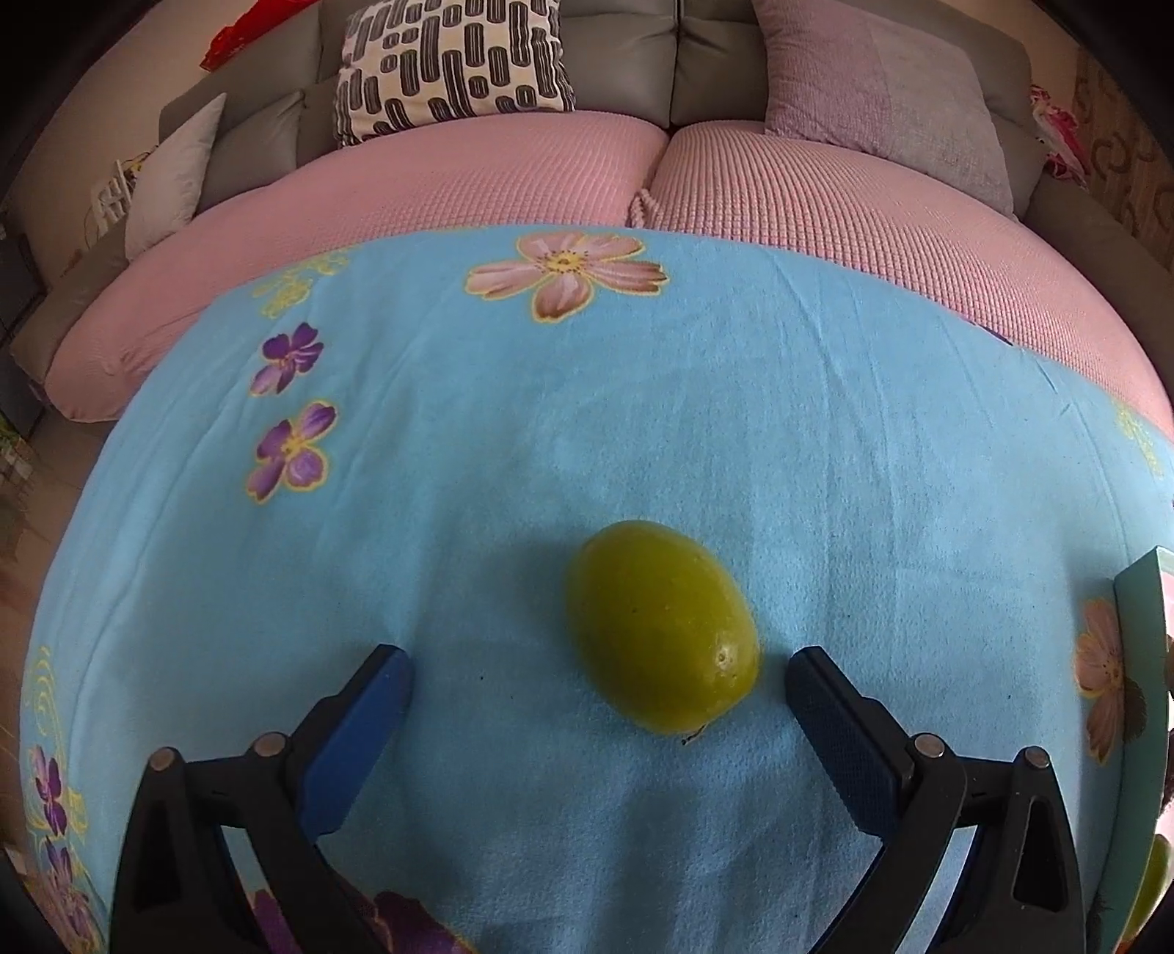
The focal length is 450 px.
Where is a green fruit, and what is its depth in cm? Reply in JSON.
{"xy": [666, 637], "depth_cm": 8.4}
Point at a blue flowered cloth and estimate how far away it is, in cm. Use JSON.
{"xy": [385, 442], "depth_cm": 13.8}
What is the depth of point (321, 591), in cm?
11.3
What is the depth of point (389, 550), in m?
0.120
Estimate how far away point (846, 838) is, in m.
0.079
